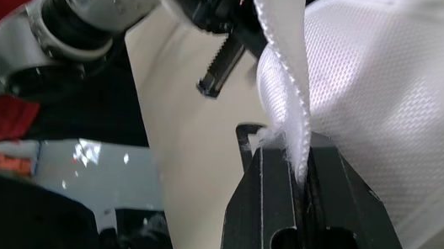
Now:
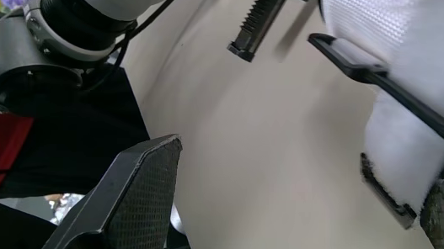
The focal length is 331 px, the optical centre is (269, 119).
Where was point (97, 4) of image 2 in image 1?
[88, 20]
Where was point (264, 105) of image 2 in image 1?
[229, 132]
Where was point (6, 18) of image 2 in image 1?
[14, 19]
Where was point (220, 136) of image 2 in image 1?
[194, 148]
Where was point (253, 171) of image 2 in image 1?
[215, 188]
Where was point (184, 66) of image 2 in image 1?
[173, 68]
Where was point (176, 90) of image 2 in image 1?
[165, 89]
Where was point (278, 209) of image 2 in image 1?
hidden
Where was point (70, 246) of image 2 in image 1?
on the gripper
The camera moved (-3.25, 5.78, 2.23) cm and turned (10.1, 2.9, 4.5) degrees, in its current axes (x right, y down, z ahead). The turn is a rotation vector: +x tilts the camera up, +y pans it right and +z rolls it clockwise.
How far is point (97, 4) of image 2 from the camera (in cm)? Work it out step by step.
In image 1: (88, 20)
Lens distortion: small
Corrected for the turn = (88, 20) rotated by (-10.1, -2.9, -4.5) degrees = (67, 94)
Disparity in y = 94 - 4 = 90 px
Pixels from centre = 94 - 119 = -25 px
Depth = (focal length · move down - pixels from centre · move ahead) / disparity = (331 · 5.78 - (-25) · 2.23) / 90 = (1913.18 - (-55.75)) / 90 = 1968.93 / 90 = 21.9 cm
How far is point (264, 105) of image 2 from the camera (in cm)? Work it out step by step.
In image 1: (229, 132)
Lens distortion: small
Corrected for the turn = (229, 132) rotated by (-10.1, -2.9, -4.5) degrees = (214, 196)
Disparity in y = 196 - 105 = 91 px
Pixels from centre = 196 - 119 = 77 px
Depth = (focal length · move down - pixels from centre · move ahead) / disparity = (331 · 5.78 - 77 · 2.23) / 91 = (1913.18 - 171.71) / 91 = 1741.47 / 91 = 19.1 cm
